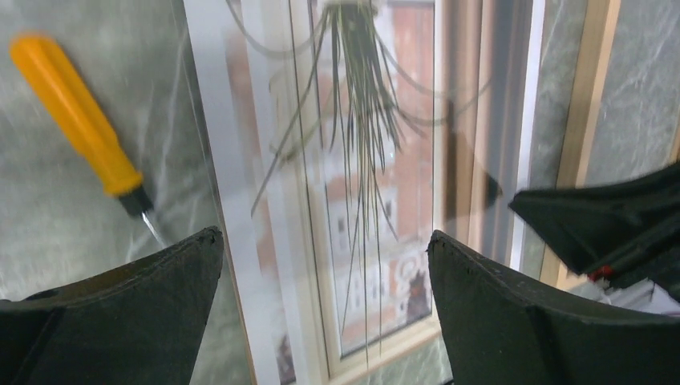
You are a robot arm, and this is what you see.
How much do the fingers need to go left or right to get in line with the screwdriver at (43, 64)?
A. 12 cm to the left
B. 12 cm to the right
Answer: A
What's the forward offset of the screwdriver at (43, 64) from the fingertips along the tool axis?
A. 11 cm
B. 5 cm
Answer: B
